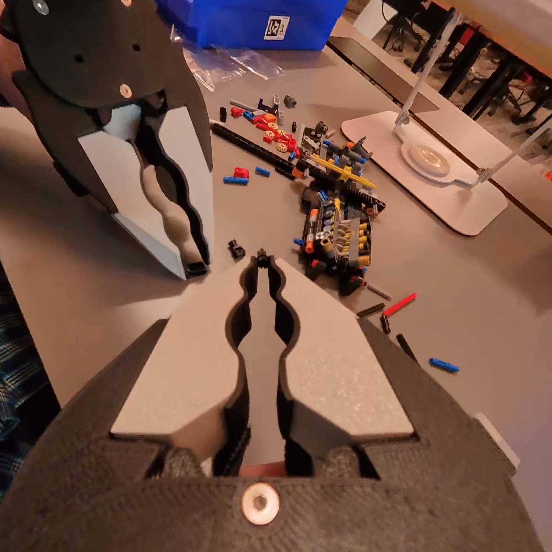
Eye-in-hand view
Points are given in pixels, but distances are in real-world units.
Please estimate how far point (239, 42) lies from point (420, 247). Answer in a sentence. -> A string stretched from point (239, 42) to point (420, 247) would measure 394 mm.
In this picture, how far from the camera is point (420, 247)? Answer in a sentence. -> The range from the camera to point (420, 247) is 338 mm.
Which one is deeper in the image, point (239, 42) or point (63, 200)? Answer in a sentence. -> For point (63, 200) versus point (239, 42), the deeper object is point (239, 42).
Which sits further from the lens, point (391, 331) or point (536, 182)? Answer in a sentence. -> Of point (536, 182) and point (391, 331), the more remote from the camera is point (536, 182).
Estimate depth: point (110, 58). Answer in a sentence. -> The depth of point (110, 58) is 160 mm.
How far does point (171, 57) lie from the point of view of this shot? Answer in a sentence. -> The depth at point (171, 57) is 179 mm.
